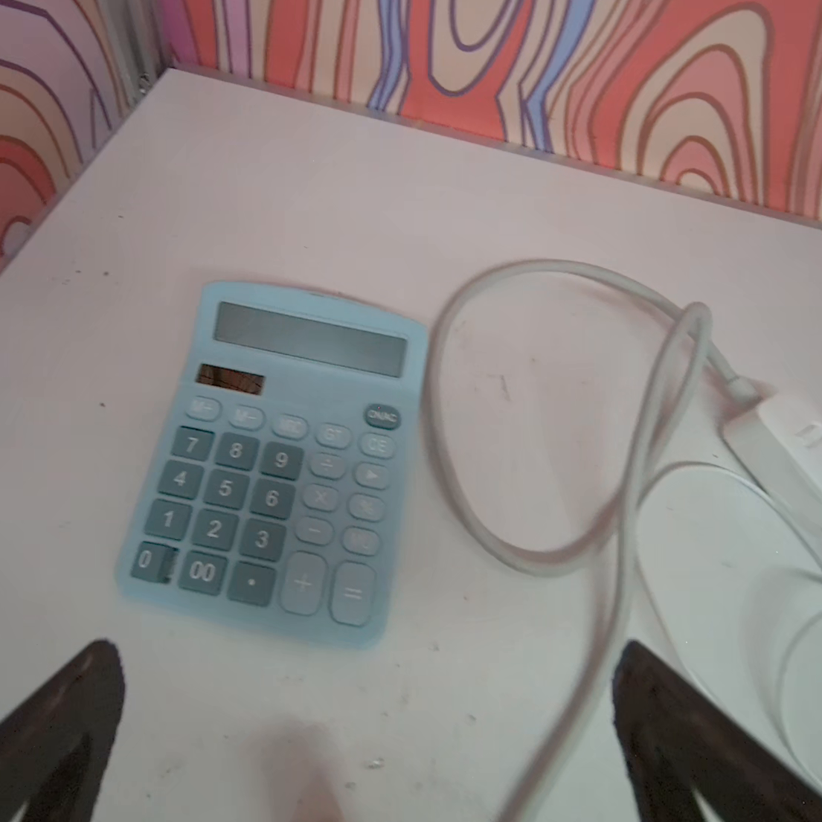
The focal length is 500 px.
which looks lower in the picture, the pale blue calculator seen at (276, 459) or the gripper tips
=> the gripper tips
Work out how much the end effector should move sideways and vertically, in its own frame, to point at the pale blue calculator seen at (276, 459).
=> left: 38mm, down: 44mm
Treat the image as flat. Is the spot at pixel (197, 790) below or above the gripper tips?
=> below
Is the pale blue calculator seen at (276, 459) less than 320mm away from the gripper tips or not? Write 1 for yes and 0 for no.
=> 1
